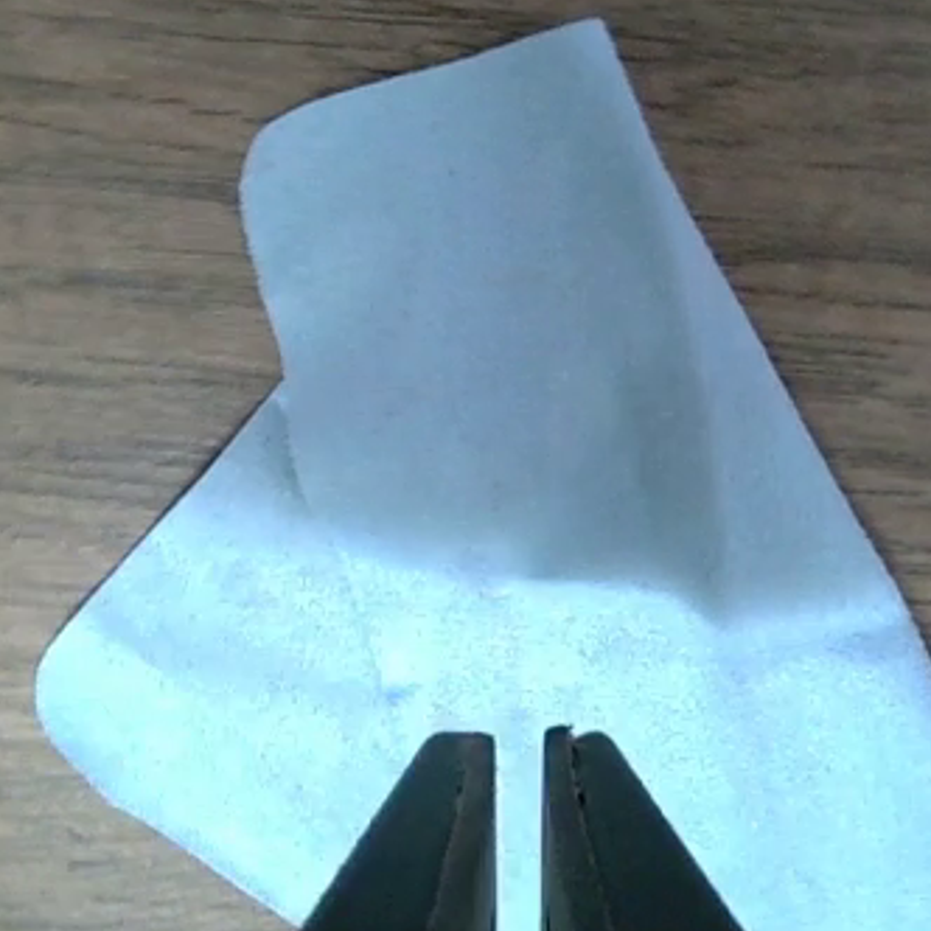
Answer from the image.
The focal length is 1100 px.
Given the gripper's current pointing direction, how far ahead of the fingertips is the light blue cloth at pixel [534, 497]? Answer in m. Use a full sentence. Only counting the approach direction, the light blue cloth at pixel [534, 497] is forward of the fingertip plane by 0.029m.
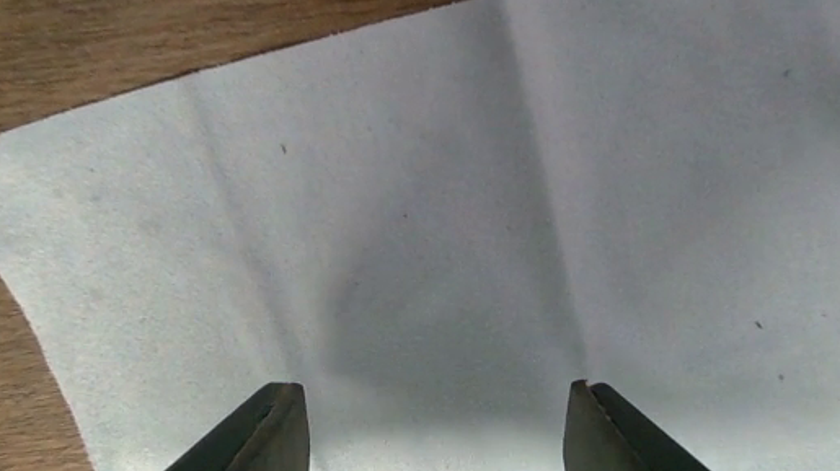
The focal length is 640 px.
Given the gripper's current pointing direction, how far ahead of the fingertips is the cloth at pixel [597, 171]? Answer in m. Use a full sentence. Only counting the approach direction, the cloth at pixel [597, 171] is forward of the fingertip plane by 0.020m.
